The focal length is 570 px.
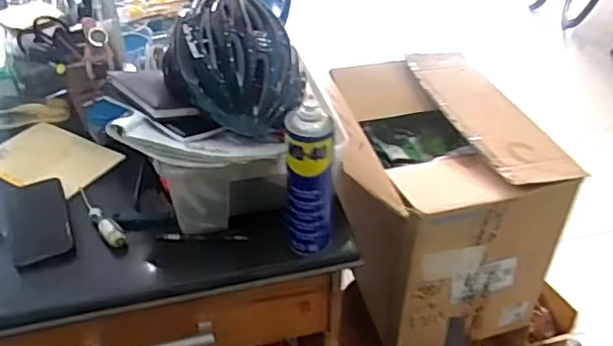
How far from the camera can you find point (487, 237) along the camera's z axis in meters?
1.060

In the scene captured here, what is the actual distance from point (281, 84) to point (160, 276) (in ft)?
1.109

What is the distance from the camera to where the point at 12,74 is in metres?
1.156

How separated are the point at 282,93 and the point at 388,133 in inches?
22.23

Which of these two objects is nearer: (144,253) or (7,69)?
(144,253)

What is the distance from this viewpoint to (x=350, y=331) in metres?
1.348

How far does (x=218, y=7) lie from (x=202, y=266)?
39.2cm

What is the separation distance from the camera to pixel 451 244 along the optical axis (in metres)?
1.048

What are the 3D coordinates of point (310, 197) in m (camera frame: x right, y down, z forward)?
(0.007, 0.033, 0.781)

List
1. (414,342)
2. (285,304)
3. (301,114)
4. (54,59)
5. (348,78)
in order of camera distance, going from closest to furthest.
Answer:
(301,114)
(285,304)
(54,59)
(414,342)
(348,78)

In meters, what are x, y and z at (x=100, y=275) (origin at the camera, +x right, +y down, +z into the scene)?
(-0.299, 0.149, 0.870)

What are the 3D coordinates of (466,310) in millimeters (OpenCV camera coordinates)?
(332, 283, 1173)

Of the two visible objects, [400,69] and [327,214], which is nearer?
[327,214]

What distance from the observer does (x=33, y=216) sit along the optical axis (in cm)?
90.8

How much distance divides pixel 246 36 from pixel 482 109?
618 mm

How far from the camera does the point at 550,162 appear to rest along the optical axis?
3.495 ft

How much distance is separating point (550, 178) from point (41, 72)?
3.403 ft

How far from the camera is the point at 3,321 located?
858 millimetres

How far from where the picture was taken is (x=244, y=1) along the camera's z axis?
0.896 m

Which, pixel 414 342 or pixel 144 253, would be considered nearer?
pixel 144 253

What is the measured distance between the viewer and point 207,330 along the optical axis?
0.907 m

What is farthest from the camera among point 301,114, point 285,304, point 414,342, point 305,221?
point 414,342

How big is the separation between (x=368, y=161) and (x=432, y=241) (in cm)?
18.5
